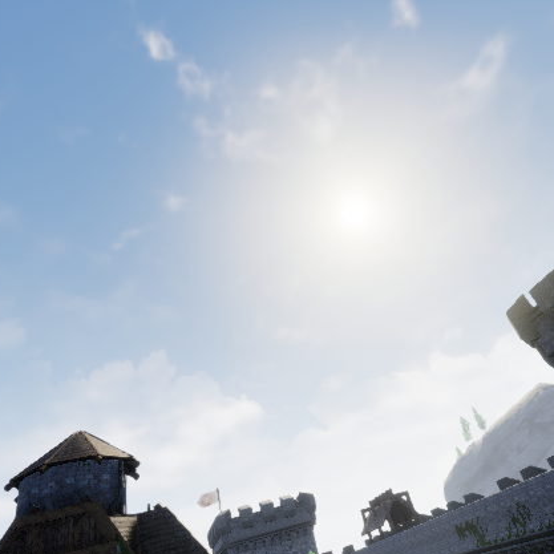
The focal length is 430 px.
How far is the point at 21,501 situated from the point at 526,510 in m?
28.2

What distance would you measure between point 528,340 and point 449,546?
70.3 ft

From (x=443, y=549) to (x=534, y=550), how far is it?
9.57 meters

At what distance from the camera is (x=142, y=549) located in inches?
825

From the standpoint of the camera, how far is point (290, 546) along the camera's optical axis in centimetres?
5069

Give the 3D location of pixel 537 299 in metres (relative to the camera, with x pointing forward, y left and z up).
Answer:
(20.50, -12.46, -0.93)

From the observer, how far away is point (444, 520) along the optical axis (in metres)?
34.7

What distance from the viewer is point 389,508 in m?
45.0

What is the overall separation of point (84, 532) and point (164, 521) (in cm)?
516

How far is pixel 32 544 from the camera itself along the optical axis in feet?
57.3

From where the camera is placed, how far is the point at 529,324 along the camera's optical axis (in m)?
21.6

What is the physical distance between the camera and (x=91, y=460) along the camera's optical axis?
22.6m

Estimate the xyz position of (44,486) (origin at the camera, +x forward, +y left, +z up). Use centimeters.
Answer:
(2160, 1129, -1000)

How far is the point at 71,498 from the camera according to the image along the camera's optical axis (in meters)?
21.3

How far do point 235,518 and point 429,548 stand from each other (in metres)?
22.7

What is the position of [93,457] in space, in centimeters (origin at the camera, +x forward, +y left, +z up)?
(2244, 930, -897)

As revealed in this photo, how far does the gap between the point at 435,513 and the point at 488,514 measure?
1424 cm

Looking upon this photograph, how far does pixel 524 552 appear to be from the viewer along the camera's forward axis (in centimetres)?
2806
